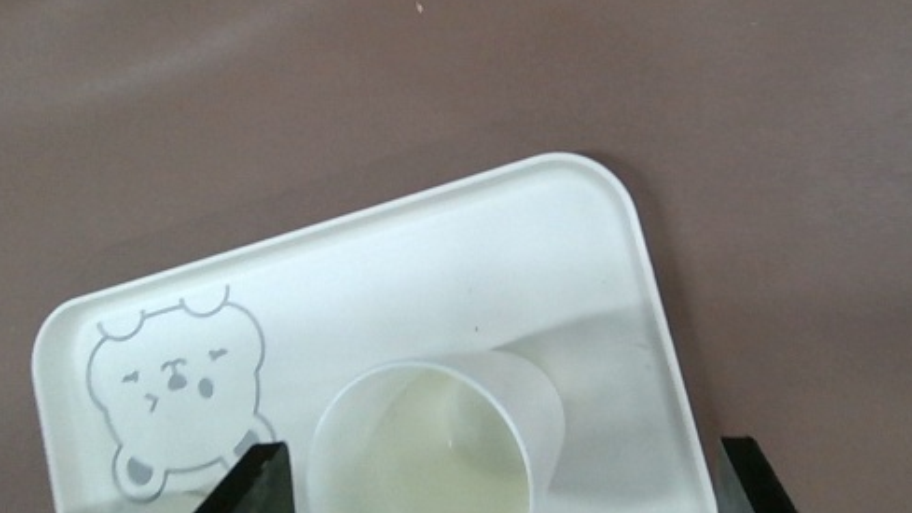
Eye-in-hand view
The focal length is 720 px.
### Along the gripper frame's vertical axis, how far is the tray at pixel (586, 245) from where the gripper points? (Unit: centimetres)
2.1 cm up

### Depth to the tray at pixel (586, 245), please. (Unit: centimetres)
29.9 cm

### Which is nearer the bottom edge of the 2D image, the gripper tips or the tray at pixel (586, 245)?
the gripper tips

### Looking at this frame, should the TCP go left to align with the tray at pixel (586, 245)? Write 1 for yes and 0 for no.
0

